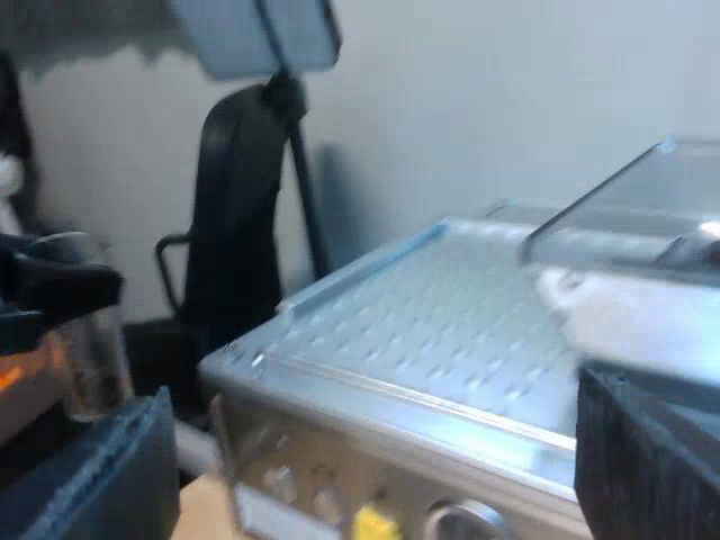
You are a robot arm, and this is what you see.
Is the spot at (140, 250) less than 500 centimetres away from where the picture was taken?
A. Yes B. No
A

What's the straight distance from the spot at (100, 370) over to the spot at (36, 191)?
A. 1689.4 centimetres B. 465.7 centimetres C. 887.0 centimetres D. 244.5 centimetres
D

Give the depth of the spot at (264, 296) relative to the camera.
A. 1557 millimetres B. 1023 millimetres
A

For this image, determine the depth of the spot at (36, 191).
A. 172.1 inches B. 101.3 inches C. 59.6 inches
B

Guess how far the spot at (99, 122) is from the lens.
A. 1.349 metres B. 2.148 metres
B

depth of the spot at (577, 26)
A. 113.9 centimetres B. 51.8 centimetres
A

